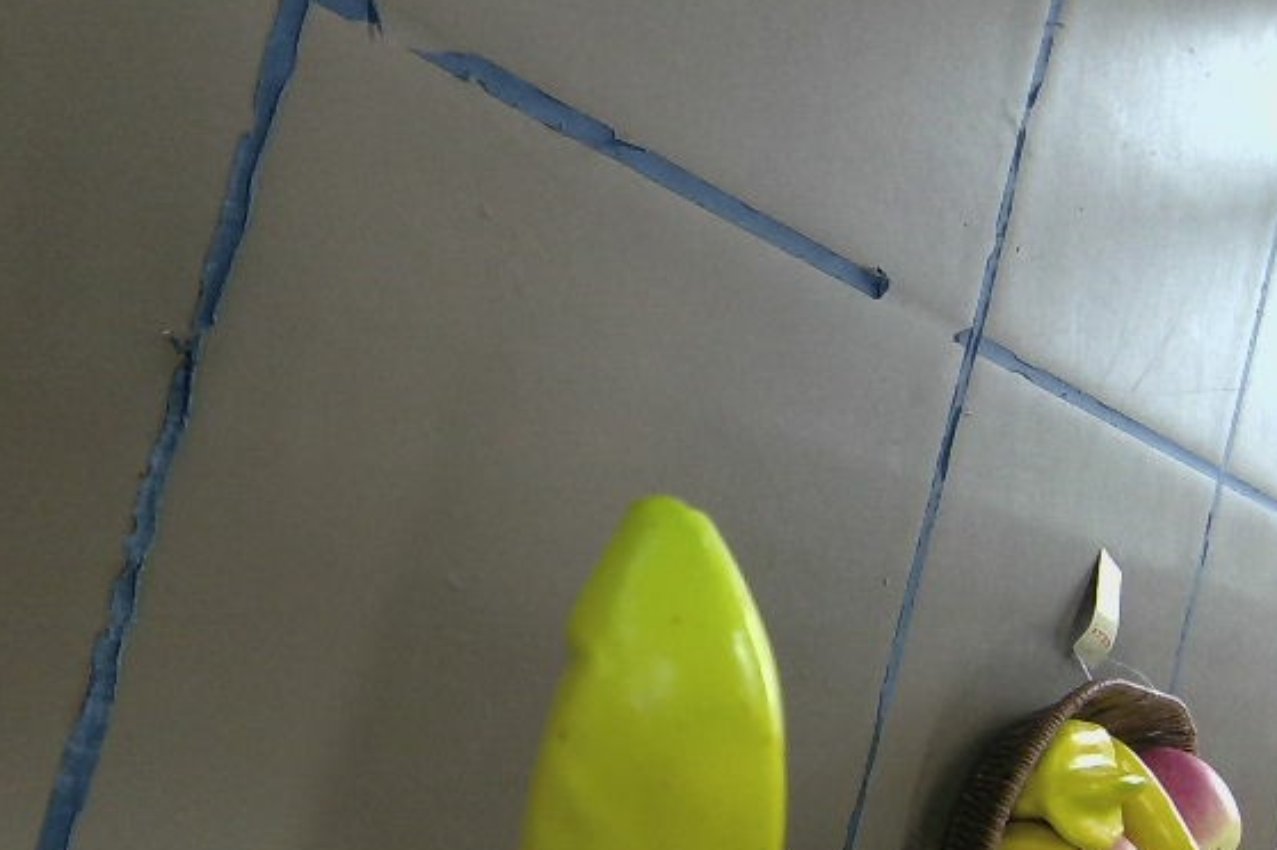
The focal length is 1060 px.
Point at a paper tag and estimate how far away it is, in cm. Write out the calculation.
Position in the image: (1095, 643)
Edge pixels: (1088, 665), (1117, 564)
Size in the image = √((1117 - 1088)² + (665 - 564)²) = 105 px
Real size ≈ 7.1 cm
Depth = focal length × real size / size in the image = 1060 × 7.1 / 105 = 71.7 cm
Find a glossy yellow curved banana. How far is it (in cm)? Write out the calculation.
Position in the image: (654, 821)
Edge pixels: (550, 722), (781, 750)
Size in the image = √((781 - 550)² + (750 - 722)²) = 233 px
Real size ≈ 3.3 cm
Depth = focal length × real size / size in the image = 1060 × 3.3 / 233 = 15.0 cm
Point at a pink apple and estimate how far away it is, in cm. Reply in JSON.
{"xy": [1193, 784], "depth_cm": 68.0}
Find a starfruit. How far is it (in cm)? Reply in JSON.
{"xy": [1074, 791], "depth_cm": 57.3}
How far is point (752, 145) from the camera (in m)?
0.430
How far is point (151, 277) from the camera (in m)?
0.285
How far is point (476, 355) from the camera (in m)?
0.356
